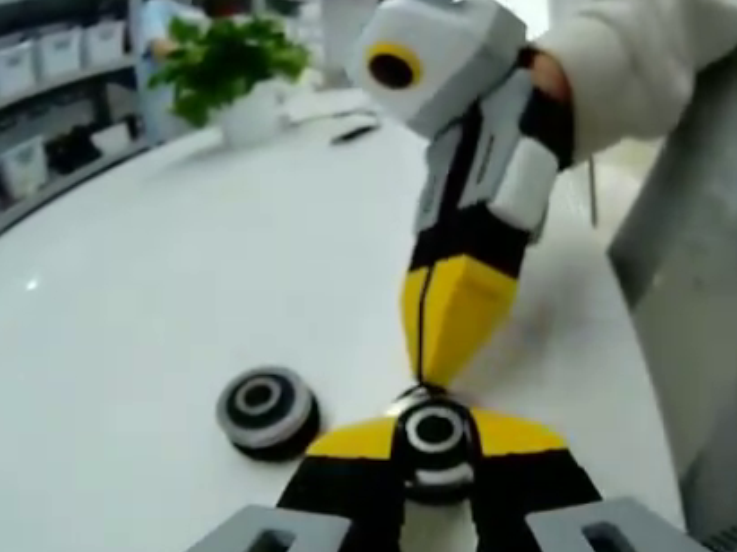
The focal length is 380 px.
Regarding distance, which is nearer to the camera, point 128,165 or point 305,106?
point 128,165

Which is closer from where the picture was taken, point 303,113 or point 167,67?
point 167,67

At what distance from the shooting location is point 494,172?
5.17 inches

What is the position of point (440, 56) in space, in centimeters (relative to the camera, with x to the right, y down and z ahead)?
(2.8, -9.4, 14.2)

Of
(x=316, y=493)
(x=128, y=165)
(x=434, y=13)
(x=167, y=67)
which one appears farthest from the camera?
(x=128, y=165)

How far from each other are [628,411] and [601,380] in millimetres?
21

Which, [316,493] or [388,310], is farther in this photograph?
[388,310]

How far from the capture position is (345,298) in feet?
0.77

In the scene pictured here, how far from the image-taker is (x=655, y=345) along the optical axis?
17.7 centimetres

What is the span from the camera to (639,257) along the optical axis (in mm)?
212

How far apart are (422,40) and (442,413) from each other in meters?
0.15

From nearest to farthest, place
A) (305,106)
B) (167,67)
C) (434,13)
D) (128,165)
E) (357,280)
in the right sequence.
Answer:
(434,13), (357,280), (167,67), (128,165), (305,106)

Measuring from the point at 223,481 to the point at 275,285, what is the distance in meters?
0.15

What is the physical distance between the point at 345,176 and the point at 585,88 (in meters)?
0.32

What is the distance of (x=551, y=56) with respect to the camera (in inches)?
6.06

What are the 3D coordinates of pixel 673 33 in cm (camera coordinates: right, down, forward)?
(16.8, -13.7, 13.0)

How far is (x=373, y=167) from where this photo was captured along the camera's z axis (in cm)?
46.0

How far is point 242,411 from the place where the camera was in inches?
5.61

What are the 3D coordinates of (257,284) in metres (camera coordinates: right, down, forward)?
(-0.080, 0.007, 0.265)

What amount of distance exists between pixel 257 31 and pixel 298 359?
28.21 inches

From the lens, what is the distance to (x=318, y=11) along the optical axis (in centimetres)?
374.7

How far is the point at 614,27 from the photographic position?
144 mm

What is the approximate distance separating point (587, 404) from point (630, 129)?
156mm
